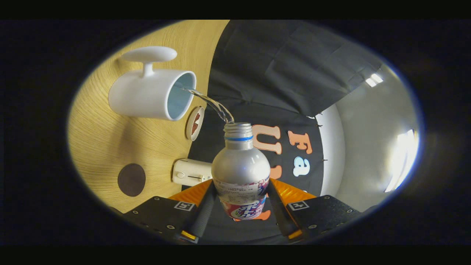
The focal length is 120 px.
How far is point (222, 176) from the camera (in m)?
0.106
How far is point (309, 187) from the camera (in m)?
0.831
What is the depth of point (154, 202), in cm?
6.5
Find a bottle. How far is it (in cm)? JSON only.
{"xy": [241, 165], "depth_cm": 10.3}
